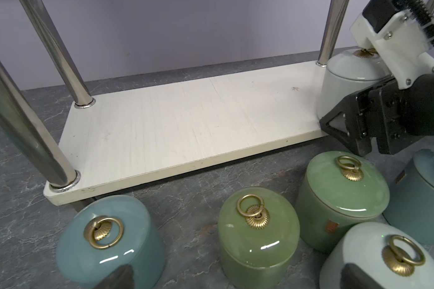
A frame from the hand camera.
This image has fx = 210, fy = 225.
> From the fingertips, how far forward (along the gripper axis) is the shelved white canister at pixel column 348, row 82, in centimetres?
19.2 cm along the approach axis.
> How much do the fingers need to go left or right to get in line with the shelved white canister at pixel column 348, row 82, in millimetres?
Looks like 135 mm to the right.
